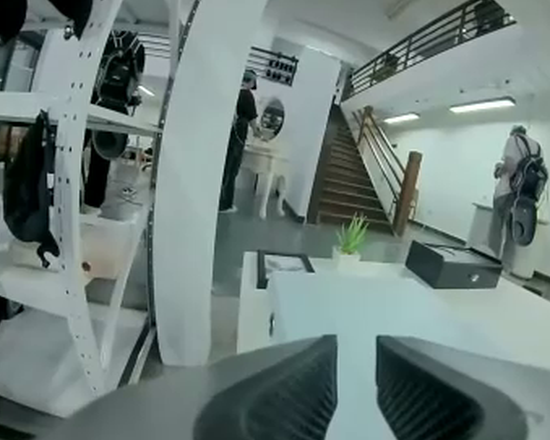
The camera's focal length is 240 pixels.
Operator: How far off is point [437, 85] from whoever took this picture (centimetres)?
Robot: 302.7 cm.
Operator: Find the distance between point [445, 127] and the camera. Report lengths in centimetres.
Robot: It's about 364.2 cm away.
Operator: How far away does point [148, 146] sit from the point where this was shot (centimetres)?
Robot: 553.6 cm, roughly.
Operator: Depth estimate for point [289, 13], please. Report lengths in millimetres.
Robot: Somewhere near 5039 mm.
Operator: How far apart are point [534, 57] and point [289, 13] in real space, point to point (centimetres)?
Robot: Roughly 556.1 cm in a straight line.
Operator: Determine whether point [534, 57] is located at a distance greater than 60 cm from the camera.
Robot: Yes
